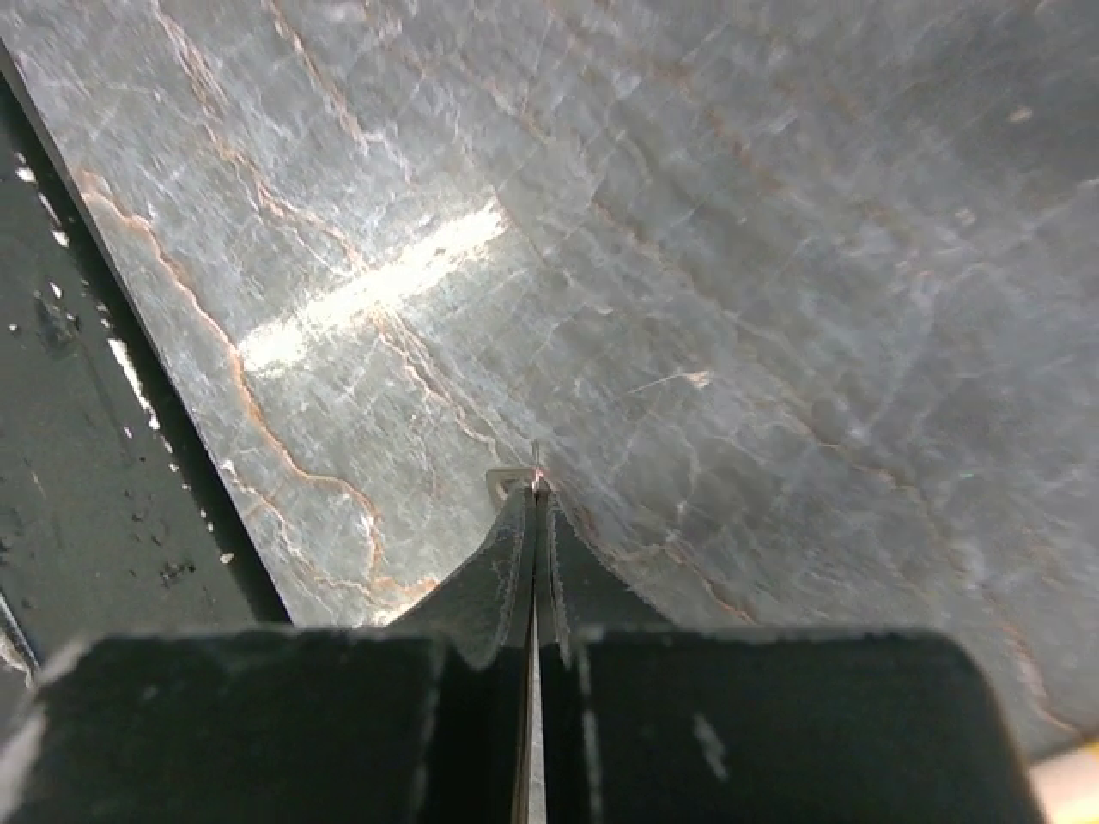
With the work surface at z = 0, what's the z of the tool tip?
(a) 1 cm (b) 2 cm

(b)

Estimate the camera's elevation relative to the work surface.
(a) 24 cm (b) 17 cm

(b)

